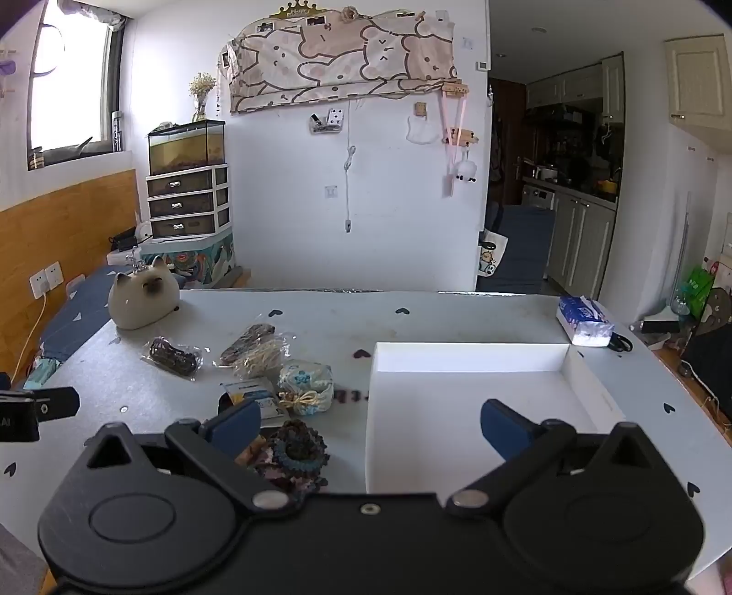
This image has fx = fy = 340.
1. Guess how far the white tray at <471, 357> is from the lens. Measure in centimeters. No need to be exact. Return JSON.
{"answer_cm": 50}
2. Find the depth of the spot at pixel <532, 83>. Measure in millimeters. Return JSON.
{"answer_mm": 2605}
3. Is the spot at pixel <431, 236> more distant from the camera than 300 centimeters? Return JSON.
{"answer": false}
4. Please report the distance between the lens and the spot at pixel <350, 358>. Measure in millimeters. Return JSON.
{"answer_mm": 547}
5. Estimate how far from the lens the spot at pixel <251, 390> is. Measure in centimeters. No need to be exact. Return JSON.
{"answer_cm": 41}
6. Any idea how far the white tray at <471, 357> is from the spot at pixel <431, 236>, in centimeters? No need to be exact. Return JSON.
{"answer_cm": 111}
